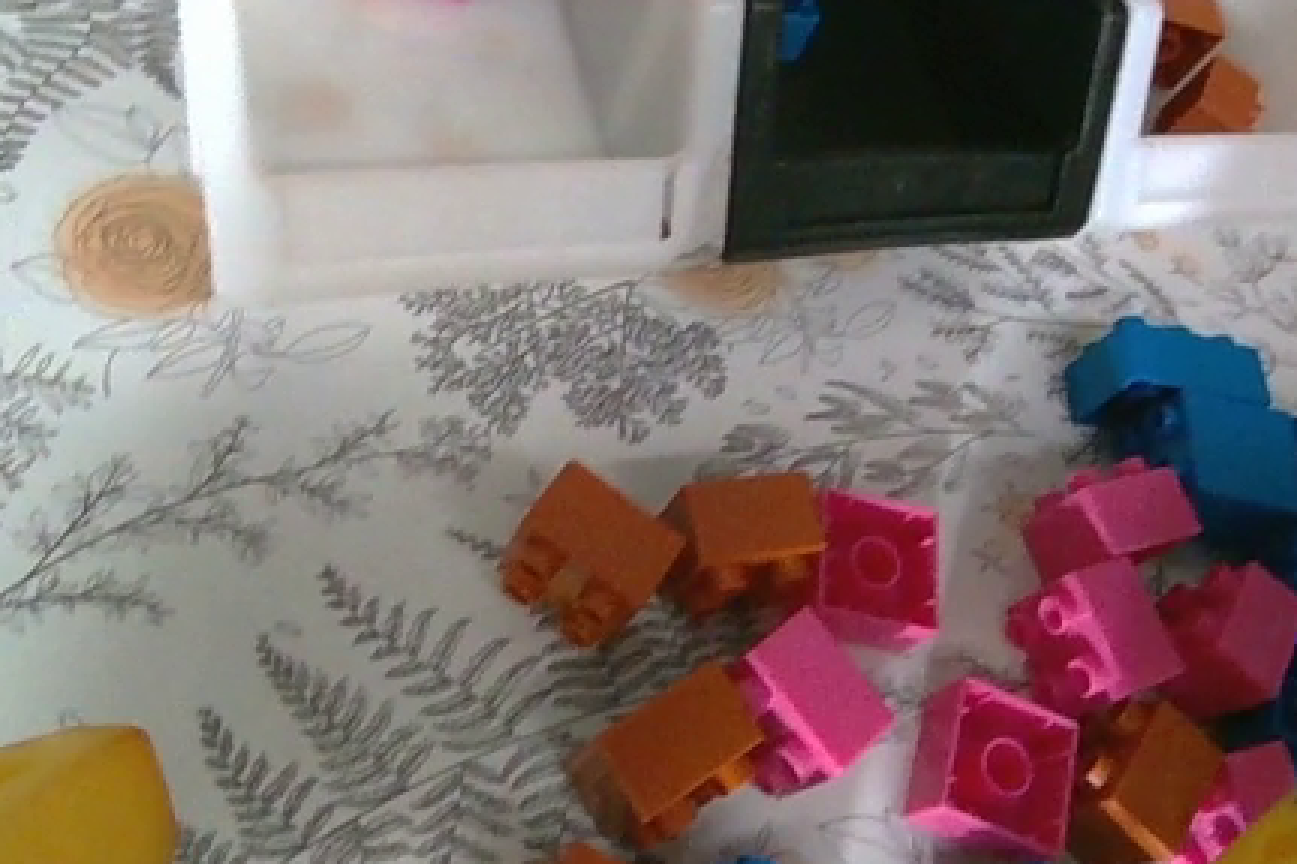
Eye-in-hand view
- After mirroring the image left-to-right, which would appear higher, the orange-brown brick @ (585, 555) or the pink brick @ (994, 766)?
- the orange-brown brick
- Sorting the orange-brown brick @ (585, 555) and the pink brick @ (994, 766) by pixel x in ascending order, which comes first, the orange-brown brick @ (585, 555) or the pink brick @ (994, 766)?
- the orange-brown brick
